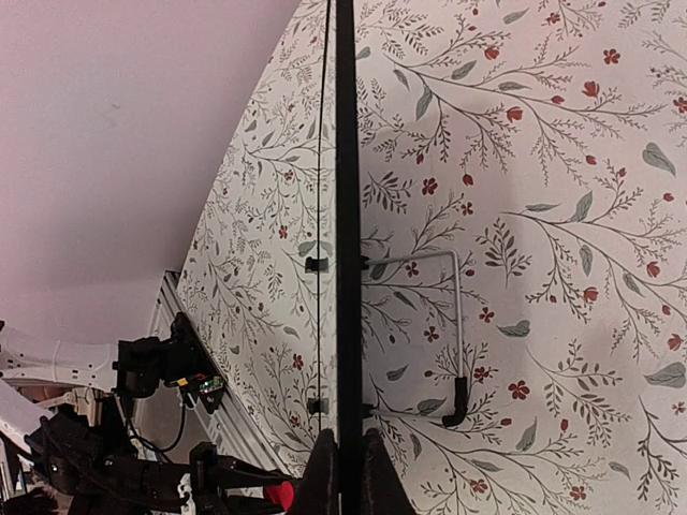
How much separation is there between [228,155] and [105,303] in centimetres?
41.6

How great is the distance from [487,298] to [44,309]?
2.597 feet

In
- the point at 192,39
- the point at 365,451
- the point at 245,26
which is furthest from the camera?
the point at 245,26

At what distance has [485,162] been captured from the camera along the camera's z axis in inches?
11.73

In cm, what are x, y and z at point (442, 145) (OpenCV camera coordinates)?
(9.2, -10.4, 32.7)

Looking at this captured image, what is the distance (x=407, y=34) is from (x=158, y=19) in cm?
39.4

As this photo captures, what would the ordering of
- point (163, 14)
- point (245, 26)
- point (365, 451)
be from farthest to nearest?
point (245, 26)
point (163, 14)
point (365, 451)

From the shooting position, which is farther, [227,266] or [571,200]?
[227,266]

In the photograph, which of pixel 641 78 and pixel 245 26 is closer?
pixel 641 78

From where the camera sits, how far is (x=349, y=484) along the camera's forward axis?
78mm

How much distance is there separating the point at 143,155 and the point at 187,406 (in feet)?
1.514

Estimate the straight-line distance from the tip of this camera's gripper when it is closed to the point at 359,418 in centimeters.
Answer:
1.9

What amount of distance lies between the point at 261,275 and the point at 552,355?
0.366 metres

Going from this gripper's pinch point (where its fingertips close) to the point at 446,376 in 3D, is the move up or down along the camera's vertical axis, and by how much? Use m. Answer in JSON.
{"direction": "down", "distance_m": 0.053}

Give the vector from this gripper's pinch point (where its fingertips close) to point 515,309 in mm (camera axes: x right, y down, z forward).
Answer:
(134, -9, 175)

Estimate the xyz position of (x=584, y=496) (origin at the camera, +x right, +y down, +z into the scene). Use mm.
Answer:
(188, 189, 201)

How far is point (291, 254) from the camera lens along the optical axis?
1.468 feet

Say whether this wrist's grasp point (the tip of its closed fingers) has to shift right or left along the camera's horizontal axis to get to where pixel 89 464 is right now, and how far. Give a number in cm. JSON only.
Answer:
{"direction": "left", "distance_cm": 25.4}

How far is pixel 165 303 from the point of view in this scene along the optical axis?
0.696 m

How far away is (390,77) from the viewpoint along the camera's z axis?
1.239ft

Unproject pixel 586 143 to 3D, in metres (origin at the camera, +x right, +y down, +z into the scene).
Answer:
(0.192, -0.089, 0.239)

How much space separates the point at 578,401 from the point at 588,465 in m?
0.054

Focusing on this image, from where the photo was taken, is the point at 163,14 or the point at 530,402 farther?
the point at 163,14

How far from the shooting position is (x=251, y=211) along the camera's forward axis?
0.517m

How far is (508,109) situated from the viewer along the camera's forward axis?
11.27 inches

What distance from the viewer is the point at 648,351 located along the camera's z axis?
19.3 cm

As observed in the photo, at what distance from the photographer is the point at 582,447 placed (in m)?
0.213
